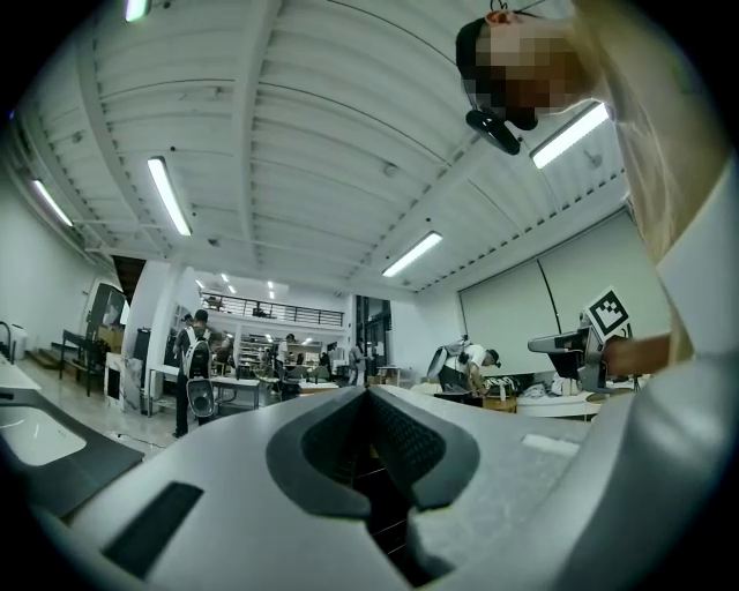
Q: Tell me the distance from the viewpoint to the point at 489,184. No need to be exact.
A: ~1.7 m
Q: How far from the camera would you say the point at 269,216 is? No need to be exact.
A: ~2.1 m
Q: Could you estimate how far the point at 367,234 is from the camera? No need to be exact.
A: ~2.6 m
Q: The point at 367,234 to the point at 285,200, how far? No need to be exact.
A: ~1.3 m
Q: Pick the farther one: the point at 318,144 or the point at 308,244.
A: the point at 308,244
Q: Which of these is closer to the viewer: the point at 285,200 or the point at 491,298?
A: the point at 285,200
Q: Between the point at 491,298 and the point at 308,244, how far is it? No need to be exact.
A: ~3.6 m
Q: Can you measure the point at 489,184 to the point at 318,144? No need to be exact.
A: ~2.0 m
